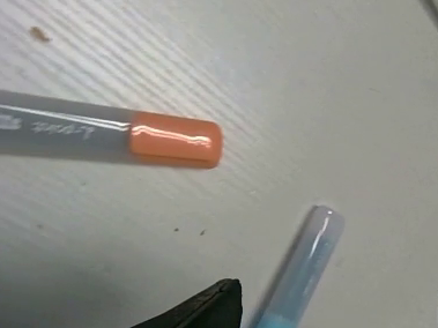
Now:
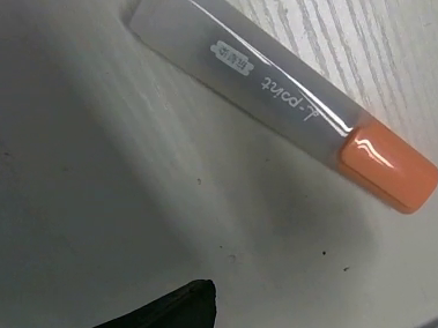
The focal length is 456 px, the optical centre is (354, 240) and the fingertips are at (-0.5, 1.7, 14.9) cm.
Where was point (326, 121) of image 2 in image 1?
[104, 131]
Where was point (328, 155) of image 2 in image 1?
[123, 155]
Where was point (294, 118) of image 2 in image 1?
[75, 141]
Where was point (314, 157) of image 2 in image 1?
[115, 162]
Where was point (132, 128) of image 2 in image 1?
out of view
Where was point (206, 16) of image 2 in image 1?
out of view
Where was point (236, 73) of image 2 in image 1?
[8, 130]
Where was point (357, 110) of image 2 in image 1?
[124, 112]
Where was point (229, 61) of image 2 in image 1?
out of view
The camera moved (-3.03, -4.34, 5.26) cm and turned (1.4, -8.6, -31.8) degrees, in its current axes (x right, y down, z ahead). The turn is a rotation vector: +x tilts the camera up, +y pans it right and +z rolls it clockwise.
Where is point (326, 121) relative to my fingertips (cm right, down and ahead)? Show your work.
Same point in image 1: (104, 131)
Lens distortion: small
Corrected for the turn = (104, 131) rotated by (-1.4, 8.6, 31.8) degrees = (269, 58)
Disparity in y = 58 - 121 = -63 px
Pixels from centre = 58 - 240 = -182 px
Depth = (focal length * move down - pixels from centre * move ahead) / disparity = (456 * (-4.34) - (-182) * 5.26) / (-63) = (-1979.04 - (-957.32)) / (-63) = -1021.72 / (-63) = 16.2 cm
Right of the camera = (x - centre x) * depth / focal length = (326 - 354) * 16.2 / 456 = -1.0 cm
Down from the camera = (y - centre y) * depth / focal length = (121 - 240) * 16.2 / 456 = -4.2 cm
From the fingertips = (right, down, depth) - fingertips = (-1.0, -4.2, 16.2) - (-0.5, 1.7, 14.9) = (-0.5, -5.9, 1.3) cm
Between the fingers? no
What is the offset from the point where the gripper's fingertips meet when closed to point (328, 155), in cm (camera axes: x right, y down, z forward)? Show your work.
Same point in image 1: (123, 155)
Lens distortion: small
Corrected for the turn = (123, 155) rotated by (-1.4, 8.6, 31.8) degrees = (272, 85)
Disparity in y = 85 - 155 = -70 px
Pixels from centre = 85 - 240 = -155 px
Depth = (focal length * move down - pixels from centre * move ahead) / disparity = (456 * (-4.34) - (-155) * 5.26) / (-70) = (-1979.04 - (-815.3)) / (-70) = -1163.74 / (-70) = 16.6 cm
Right of the camera = (x - centre x) * depth / focal length = (328 - 354) * 16.6 / 456 = -0.9 cm
Down from the camera = (y - centre y) * depth / focal length = (155 - 240) * 16.6 / 456 = -3.1 cm
From the fingertips = (right, down, depth) - fingertips = (-0.9, -3.1, 16.6) - (-0.5, 1.7, 14.9) = (-0.4, -4.8, 1.7) cm
Between the fingers? no
